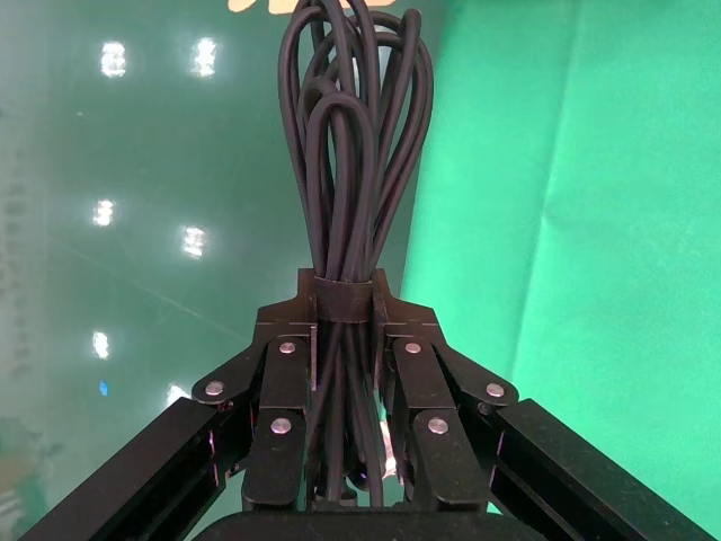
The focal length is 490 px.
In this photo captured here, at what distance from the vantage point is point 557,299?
39.5cm

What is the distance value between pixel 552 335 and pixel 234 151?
14.40 inches

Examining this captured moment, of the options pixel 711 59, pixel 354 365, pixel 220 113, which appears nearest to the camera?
pixel 354 365

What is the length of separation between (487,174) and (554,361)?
15.8 cm

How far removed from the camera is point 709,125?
332mm

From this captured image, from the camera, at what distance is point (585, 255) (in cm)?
38.0

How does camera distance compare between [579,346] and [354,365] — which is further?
[579,346]

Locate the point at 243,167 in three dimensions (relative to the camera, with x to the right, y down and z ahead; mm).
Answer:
(-128, -113, 527)

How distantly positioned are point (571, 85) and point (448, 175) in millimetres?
110

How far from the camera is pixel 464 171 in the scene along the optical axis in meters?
0.418

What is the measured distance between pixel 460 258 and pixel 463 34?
182 mm

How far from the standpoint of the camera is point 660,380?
365 millimetres

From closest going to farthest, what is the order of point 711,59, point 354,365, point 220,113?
point 354,365 → point 711,59 → point 220,113

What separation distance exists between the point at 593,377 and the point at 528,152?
0.178 m

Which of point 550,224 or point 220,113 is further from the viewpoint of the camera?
point 220,113

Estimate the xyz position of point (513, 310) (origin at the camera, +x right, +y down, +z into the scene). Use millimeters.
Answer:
(123, 33, 410)

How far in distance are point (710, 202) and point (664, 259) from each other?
0.044 metres

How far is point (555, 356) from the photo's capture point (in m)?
0.399

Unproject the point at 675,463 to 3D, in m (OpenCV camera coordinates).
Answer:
(0.222, 0.138, 0.366)

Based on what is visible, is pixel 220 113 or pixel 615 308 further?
pixel 220 113

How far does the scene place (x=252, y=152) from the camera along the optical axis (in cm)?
51.9

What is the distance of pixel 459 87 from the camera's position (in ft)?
1.355

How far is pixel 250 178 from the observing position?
52.4cm
